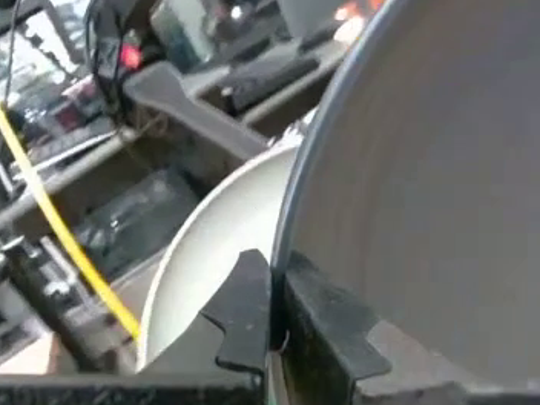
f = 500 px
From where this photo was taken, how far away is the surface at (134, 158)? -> 0.729 metres
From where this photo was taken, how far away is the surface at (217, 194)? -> 0.297 metres
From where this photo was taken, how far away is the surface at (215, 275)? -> 0.305 metres
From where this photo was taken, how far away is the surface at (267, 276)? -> 0.094 metres
